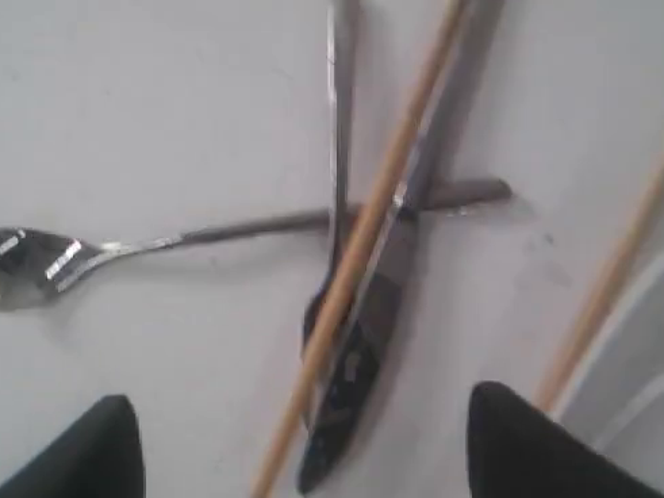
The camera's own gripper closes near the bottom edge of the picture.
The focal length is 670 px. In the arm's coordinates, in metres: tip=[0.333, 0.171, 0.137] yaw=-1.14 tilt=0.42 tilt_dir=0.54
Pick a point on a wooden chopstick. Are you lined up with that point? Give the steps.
Wooden chopstick: at (354, 259)
Where the gripper would land: (299, 404)
Gap right in the picture ≈ 0.020 m
Gap up in the picture ≈ 0.053 m
Picture right, in the arm's axes = (cos(yaw), sin(yaw)) = (cos(-1.14), sin(-1.14)) = (0.418, -0.909)
Picture up, in the arm's axes = (-sin(yaw), cos(yaw)) = (0.909, 0.418)
Move = gap right * picture right + gap up * picture up = 0.020 * (0.418, -0.909) + 0.053 * (0.909, 0.418) = (0.057, 0.004) m
Target = tip + move = (0.333, 0.171) + (0.057, 0.004) = (0.390, 0.175) m
Length of the move = sqrt(0.057^2 + 0.004^2) = 0.057 m
Lined up (within 0.02 m)? 0.057 >= 0.02, so no
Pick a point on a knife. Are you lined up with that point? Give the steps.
Knife: at (350, 370)
Where the gripper would land: (299, 404)
Gap right in the picture ≈ 0.020 m
Gap up in the picture ≈ 0.012 m
Picture right, in the arm's axes = (cos(yaw), sin(yaw)) = (cos(-1.14), sin(-1.14)) = (0.418, -0.909)
Picture up, in the arm's axes = (-sin(yaw), cos(yaw)) = (0.909, 0.418)
Move = gap right * picture right + gap up * picture up = 0.020 * (0.418, -0.909) + 0.012 * (0.909, 0.418) = (0.019, -0.013) m
Target = tip + move = (0.333, 0.171) + (0.019, -0.013) = (0.352, 0.158) m
Length of the move = sqrt(0.019^2 + (-0.013)^2) = 0.023 m
Lined up (within 0.02 m)? 0.023 >= 0.02, so no
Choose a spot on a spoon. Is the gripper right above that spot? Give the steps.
Spoon: at (16, 264)
Where the gripper would land: (299, 404)
Gap right in the picture ≈ -0.111 m
Gap up in the picture ≈ 0.050 m
Picture right, in the arm's axes = (cos(yaw), sin(yaw)) = (cos(-1.14), sin(-1.14)) = (0.418, -0.909)
Picture up, in the arm's axes = (-sin(yaw), cos(yaw)) = (0.909, 0.418)
Move = gap right * picture right + gap up * picture up = -0.111 * (0.418, -0.909) + 0.050 * (0.909, 0.418) = (-0.001, 0.122) m
Target = tip + move = (0.333, 0.171) + (-0.001, 0.122) = (0.332, 0.293) m
Length of the move = sqrt((-0.001)^2 + 0.122^2) = 0.122 m
Lined up (within 0.02 m)? 0.122 >= 0.02, so no
